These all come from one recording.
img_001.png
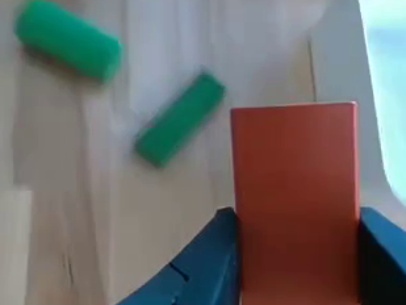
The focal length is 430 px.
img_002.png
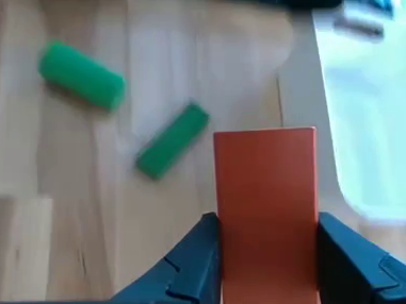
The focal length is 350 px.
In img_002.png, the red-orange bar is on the right.
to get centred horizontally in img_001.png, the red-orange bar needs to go left.
